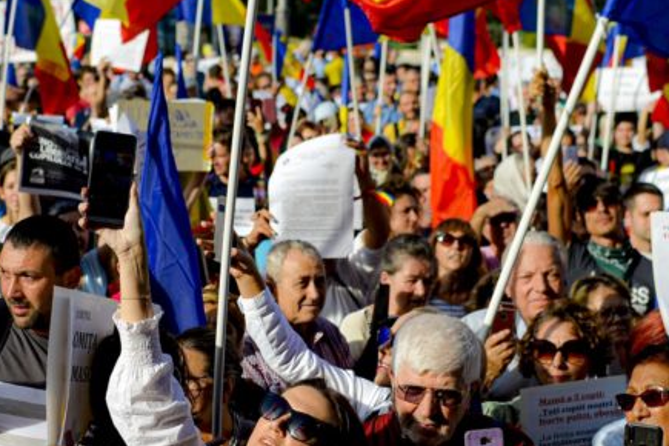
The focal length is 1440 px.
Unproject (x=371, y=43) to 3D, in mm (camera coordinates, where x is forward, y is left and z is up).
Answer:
(13659, -332, 1656)

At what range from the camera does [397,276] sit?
573cm

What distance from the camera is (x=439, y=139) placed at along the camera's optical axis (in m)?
8.45

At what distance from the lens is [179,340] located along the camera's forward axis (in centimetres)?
423

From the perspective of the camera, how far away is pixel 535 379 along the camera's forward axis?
5034mm

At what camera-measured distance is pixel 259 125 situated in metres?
12.4

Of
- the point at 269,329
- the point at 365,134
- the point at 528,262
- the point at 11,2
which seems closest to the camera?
the point at 269,329

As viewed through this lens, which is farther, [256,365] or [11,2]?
[11,2]

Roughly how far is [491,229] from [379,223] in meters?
0.99

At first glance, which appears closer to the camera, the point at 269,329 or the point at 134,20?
the point at 269,329

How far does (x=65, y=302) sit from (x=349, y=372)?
50.3 inches

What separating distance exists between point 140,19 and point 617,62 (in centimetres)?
349

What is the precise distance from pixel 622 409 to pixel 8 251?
1893mm

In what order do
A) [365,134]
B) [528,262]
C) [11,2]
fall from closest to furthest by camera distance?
[528,262]
[11,2]
[365,134]

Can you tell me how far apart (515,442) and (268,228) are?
2579mm

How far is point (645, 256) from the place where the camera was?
24.7 feet

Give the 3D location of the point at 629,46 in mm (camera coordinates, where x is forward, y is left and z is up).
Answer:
(14320, -2816, 1674)

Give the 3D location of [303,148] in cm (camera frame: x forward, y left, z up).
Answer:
(644, 14, 33)

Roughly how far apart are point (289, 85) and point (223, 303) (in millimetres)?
17221

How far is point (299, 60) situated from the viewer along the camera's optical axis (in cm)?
2333

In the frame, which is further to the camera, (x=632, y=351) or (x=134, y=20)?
(x=134, y=20)

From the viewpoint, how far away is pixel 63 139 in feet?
17.5

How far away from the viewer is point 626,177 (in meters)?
13.3
